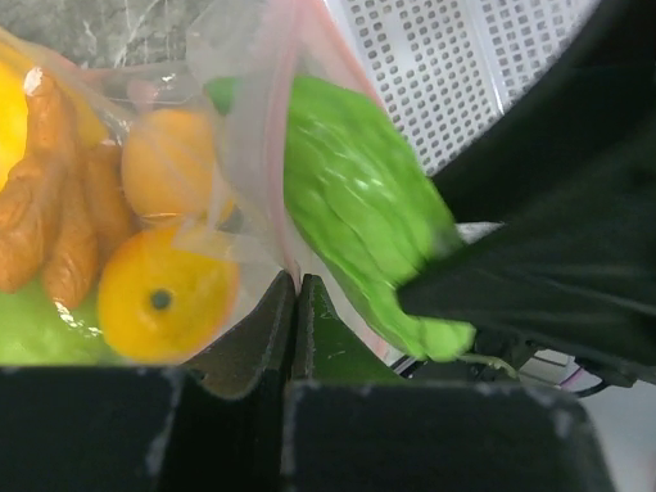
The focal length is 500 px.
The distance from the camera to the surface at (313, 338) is 94 mm.
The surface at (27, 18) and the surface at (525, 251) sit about 304 mm from each other.
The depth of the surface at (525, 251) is 137 mm.
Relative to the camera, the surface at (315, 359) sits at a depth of 85 mm.
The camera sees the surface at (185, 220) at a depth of 244 mm.
